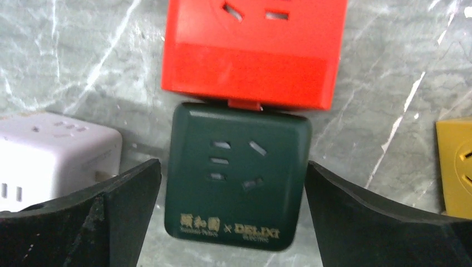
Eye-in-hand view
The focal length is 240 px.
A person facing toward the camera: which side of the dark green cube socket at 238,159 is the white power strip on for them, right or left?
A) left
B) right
B)
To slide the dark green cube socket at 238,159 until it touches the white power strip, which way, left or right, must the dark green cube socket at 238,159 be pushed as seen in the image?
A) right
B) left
B)
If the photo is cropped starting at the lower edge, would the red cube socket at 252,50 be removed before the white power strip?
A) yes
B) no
B)
